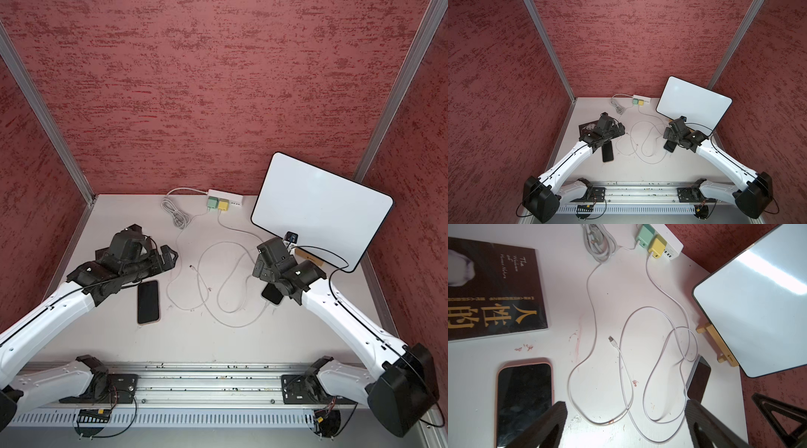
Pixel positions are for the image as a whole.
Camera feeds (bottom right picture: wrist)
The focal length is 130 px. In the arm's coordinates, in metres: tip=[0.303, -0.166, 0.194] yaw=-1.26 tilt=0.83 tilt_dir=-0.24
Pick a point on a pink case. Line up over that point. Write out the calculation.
Pink case: pixel (524, 398)
Going straight down, the gripper lands at: (581, 379)
Error right in the picture ≈ -0.089 m
Error up in the picture ≈ -0.021 m
Picture right, in the arm's axes = (cos(yaw), sin(yaw)) = (cos(-1.26), sin(-1.26)) = (0.306, -0.952)
Picture up, in the arm's axes = (-sin(yaw), cos(yaw)) = (0.952, 0.306)
Move = error right × picture right + error up × picture up = -0.089 × (0.306, -0.952) + (-0.021) × (0.952, 0.306) = (-0.047, 0.078) m
Goal = tip + move = (0.303, -0.166) + (-0.047, 0.078) = (0.256, -0.088) m
Distance to move = √((-0.047)² + 0.078²) = 0.091 m
Lined up before moving (within 0.02 m)? 0.091 ≥ 0.02, so no
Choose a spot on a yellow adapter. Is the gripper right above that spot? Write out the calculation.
Yellow adapter: pixel (657, 247)
Going straight down, the gripper lands at: (581, 379)
Error right in the picture ≈ 0.192 m
Error up in the picture ≈ 0.355 m
Picture right, in the arm's axes = (cos(yaw), sin(yaw)) = (cos(-1.26), sin(-1.26)) = (0.306, -0.952)
Picture up, in the arm's axes = (-sin(yaw), cos(yaw)) = (0.952, 0.306)
Move = error right × picture right + error up × picture up = 0.192 × (0.306, -0.952) + 0.355 × (0.952, 0.306) = (0.397, -0.074) m
Goal = tip + move = (0.303, -0.166) + (0.397, -0.074) = (0.700, -0.240) m
Distance to move = √(0.397² + (-0.074)²) = 0.404 m
Lined up (within 0.02 m)? 0.404 ≥ 0.02, so no
